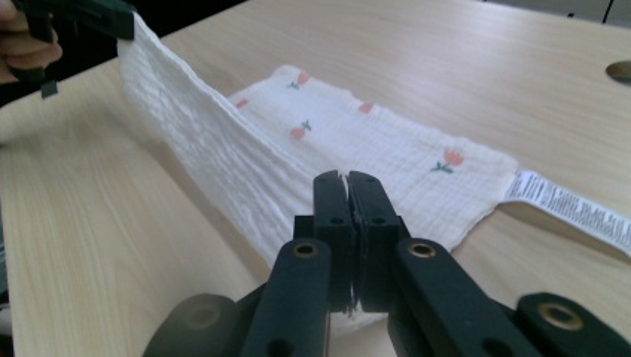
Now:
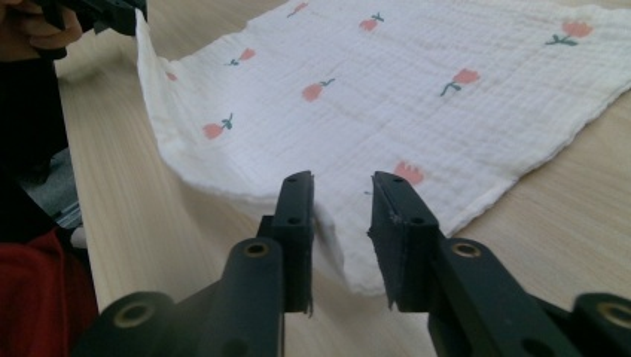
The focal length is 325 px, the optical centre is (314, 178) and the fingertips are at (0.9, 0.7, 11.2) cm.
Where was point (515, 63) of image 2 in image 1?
[408, 186]
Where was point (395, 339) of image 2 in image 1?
out of view
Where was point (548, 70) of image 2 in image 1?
[431, 196]
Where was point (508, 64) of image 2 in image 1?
[403, 187]
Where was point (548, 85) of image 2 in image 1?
[430, 211]
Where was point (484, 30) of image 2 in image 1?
[389, 150]
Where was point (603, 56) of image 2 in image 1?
[469, 186]
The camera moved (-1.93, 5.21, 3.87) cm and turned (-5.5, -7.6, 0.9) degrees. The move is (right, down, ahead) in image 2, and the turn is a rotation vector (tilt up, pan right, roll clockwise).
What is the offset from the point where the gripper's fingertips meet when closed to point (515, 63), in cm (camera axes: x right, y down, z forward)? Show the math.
In image 1: (408, 186)
Lens distortion: small
Corrected for the turn = (408, 186) rotated by (5.5, 7.6, -0.9) degrees = (457, 152)
Shift in y = 152 - 63 = 89 px
Pixels from centre = 152 - 178 = -26 px
Depth = (focal length * move down - pixels from centre * move ahead) / shift = (325 * 5.21 - (-26) * 3.87) / 89 = (1693.25 - (-100.62)) / 89 = 1793.87 / 89 = 20.2 cm
Right of the camera: about 12.7 cm
Down from the camera: about -7.2 cm
From the fingertips = (right, down, depth) - fingertips = (12.7, -7.2, 20.2) - (0.9, 0.7, 11.2) = (11.8, -7.9, 9.0) cm
If I closed now, would that point be between the fingertips? no
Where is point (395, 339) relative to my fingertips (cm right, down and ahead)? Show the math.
In image 1: out of view, so can't triangulate
Estimated depth: about 12.4 cm
Right of the camera = (x - centre x) * depth / focal length = (395 - 314) * 12.4 / 325 = 3.1 cm
Down from the camera = (y - centre y) * depth / focal length = (339 - 178) * 12.4 / 325 = 6.1 cm
From the fingertips = (right, down, depth) - fingertips = (3.1, 6.1, 12.4) - (0.9, 0.7, 11.2) = (2.2, 5.4, 1.2) cm
If I closed now, would that point be between the fingertips? no
